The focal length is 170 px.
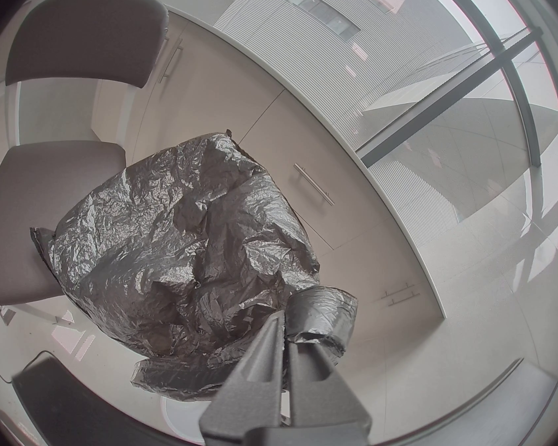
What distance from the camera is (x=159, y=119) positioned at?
0.45 metres

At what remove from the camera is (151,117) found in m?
0.45

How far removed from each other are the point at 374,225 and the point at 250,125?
45.2 cm

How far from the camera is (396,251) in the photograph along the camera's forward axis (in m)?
0.50

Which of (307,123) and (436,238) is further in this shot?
(436,238)

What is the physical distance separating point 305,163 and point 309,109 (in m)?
0.14

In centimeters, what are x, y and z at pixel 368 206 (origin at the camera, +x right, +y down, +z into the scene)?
(25.3, -4.9, 44.8)

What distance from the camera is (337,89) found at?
0.66 meters

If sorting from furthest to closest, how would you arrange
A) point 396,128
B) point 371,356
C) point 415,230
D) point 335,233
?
point 415,230 > point 371,356 > point 396,128 > point 335,233

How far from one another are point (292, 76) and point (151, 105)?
0.59 metres

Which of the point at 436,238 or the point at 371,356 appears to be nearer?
the point at 371,356

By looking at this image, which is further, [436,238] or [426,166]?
[436,238]

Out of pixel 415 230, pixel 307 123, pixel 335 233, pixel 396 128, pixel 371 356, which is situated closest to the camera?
pixel 307 123

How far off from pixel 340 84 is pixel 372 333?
1.36 metres

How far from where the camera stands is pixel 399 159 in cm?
74.8

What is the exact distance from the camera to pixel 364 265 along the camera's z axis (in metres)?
0.57

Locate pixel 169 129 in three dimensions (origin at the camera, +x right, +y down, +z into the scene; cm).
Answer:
(-36.5, -31.2, 46.9)

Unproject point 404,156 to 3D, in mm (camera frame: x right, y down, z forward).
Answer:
(649, -350, 730)

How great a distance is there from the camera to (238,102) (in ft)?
1.26

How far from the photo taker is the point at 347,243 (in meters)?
0.54

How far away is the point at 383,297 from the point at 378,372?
0.53 meters

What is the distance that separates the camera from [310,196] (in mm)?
483

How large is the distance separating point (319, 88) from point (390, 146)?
0.43 metres
